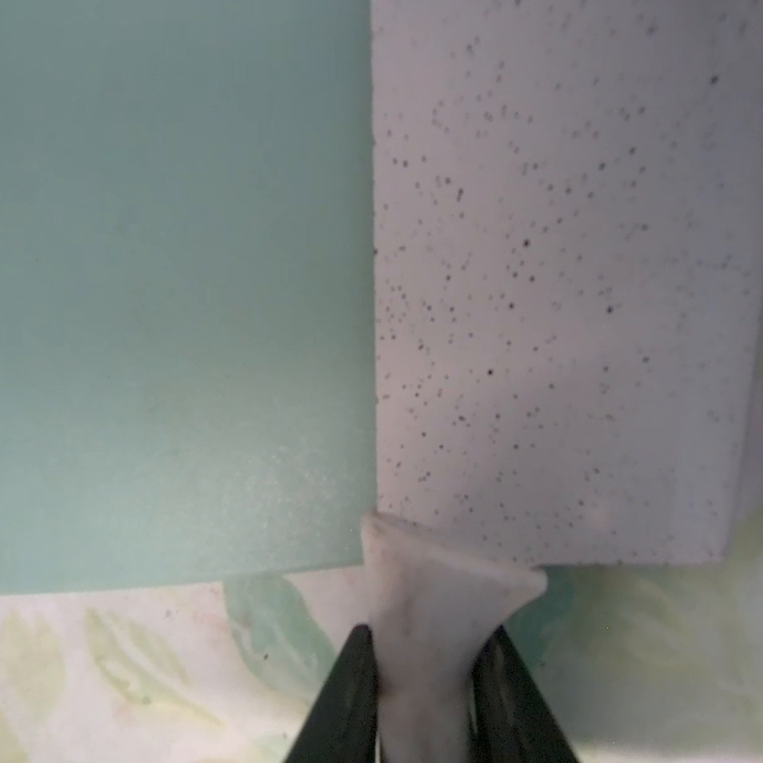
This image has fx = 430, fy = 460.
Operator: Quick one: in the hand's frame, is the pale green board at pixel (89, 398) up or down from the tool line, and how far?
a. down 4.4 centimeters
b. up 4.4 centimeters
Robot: b.
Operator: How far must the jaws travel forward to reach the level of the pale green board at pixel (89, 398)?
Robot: 2.1 centimeters
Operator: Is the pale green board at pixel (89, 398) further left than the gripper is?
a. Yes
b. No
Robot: a.
